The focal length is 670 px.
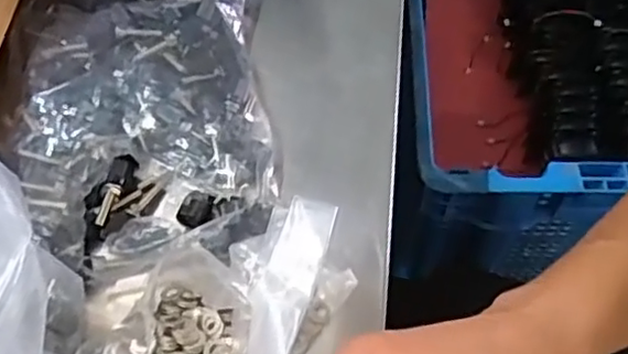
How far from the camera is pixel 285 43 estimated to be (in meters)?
0.469

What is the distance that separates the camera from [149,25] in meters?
0.449

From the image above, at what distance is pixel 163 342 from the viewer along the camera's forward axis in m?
0.348

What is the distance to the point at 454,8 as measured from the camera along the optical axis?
101.8cm

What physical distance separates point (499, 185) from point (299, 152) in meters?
0.257

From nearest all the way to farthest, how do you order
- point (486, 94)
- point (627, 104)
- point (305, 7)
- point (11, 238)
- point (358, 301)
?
point (11, 238)
point (358, 301)
point (305, 7)
point (627, 104)
point (486, 94)

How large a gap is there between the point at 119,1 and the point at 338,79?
0.505 feet

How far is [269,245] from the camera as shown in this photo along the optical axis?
0.320 meters

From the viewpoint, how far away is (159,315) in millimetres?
360

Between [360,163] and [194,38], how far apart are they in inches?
5.30

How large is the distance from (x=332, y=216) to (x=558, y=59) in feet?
2.100

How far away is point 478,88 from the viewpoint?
927mm

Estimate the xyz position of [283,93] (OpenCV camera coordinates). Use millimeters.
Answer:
(-19, -56, 450)

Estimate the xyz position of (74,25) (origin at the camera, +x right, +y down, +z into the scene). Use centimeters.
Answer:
(-15.3, -9.9, 44.9)

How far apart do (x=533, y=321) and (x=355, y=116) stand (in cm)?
19.7

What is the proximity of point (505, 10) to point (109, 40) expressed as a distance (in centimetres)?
67.3

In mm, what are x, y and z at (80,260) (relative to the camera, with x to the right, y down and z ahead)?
(-119, 42, 372)

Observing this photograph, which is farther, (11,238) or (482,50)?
(482,50)

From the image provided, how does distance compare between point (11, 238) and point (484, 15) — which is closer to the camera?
point (11, 238)

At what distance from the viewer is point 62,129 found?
39.2 cm

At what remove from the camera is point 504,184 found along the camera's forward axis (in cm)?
60.5

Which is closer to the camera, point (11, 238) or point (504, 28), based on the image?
point (11, 238)

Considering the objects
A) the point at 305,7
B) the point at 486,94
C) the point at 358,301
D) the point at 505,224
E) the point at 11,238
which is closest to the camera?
the point at 11,238
